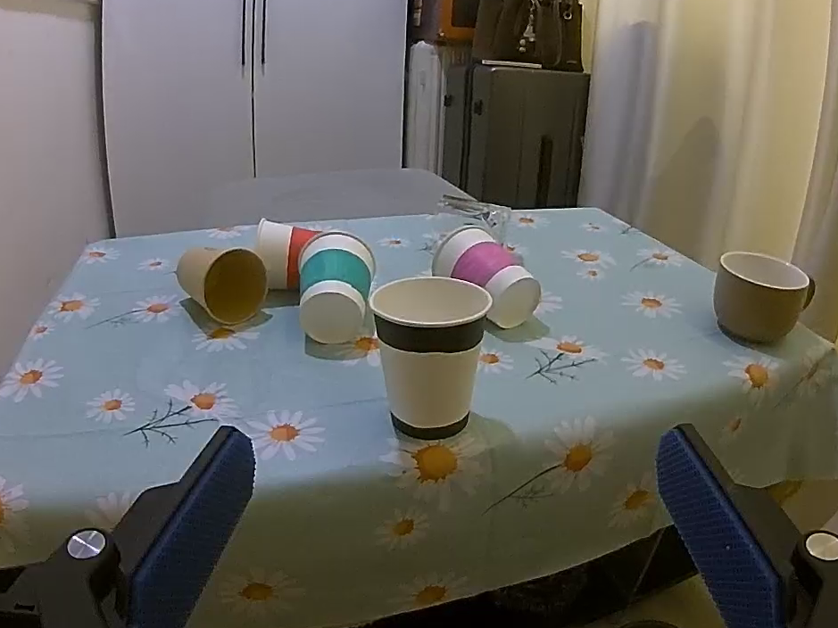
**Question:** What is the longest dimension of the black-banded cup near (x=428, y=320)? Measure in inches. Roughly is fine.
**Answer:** 4 in.

